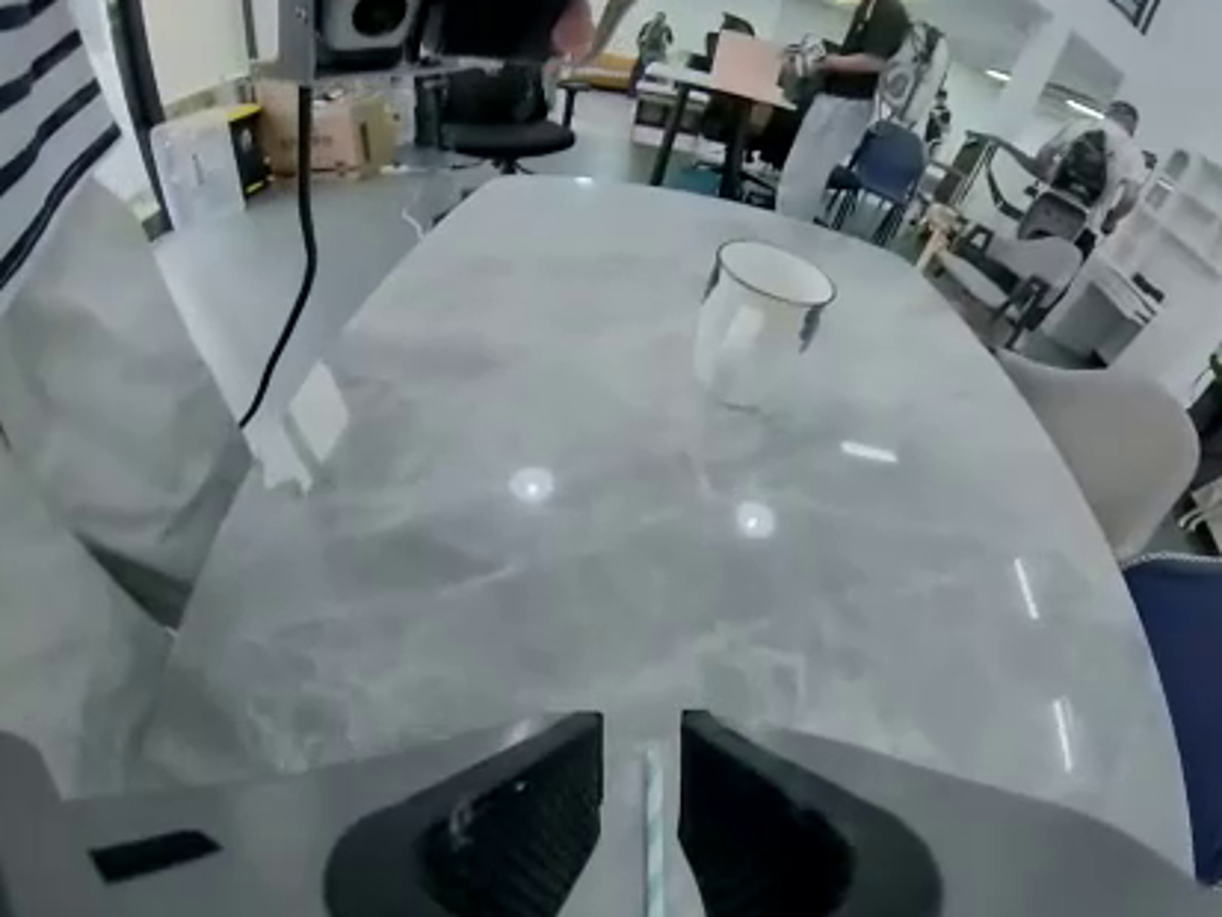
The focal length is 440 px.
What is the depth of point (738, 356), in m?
0.263
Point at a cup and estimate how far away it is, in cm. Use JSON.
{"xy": [767, 300], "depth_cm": 22.6}
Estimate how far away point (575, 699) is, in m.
0.180
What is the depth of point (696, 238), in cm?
46.4
